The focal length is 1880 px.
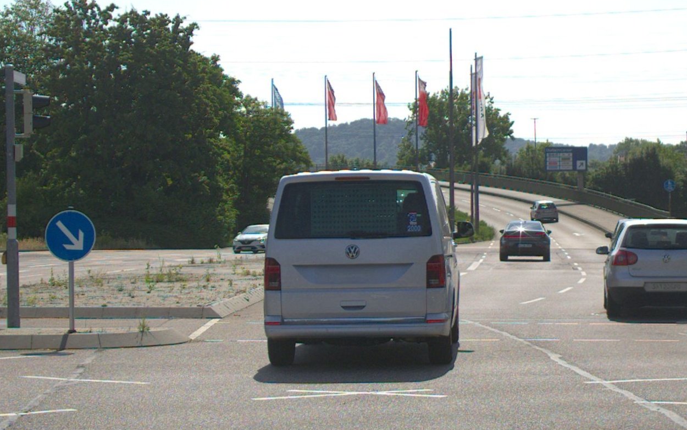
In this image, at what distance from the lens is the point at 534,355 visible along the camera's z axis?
1971 cm

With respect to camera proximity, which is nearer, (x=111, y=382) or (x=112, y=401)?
(x=112, y=401)

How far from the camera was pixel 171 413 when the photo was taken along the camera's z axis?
45.2 ft

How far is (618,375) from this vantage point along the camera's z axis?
1715cm

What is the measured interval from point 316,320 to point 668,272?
1061 cm

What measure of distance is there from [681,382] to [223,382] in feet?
13.3

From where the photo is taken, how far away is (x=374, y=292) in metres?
17.5

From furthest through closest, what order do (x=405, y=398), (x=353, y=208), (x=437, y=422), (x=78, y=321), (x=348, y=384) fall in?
(x=78, y=321), (x=353, y=208), (x=348, y=384), (x=405, y=398), (x=437, y=422)

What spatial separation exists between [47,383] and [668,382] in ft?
17.9

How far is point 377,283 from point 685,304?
10470 mm

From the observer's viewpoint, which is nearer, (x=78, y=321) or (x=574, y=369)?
(x=574, y=369)

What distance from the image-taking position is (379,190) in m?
17.6

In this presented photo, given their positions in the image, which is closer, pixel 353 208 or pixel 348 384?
pixel 348 384

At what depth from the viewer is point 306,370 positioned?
18.3 metres

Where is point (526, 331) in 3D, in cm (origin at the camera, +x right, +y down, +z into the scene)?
(237, 149, 2436)

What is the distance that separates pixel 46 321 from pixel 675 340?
884 cm

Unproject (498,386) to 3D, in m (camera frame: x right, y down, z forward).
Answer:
(1.33, 1.46, 16.19)

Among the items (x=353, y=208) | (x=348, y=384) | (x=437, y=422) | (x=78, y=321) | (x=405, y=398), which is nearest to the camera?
(x=437, y=422)

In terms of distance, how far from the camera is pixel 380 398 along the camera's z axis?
49.1 feet

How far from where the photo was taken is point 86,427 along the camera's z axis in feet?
43.0

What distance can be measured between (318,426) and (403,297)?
4727 mm

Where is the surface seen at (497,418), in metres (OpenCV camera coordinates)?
(1.10, 1.43, 13.39)

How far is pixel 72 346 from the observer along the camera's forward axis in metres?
21.8
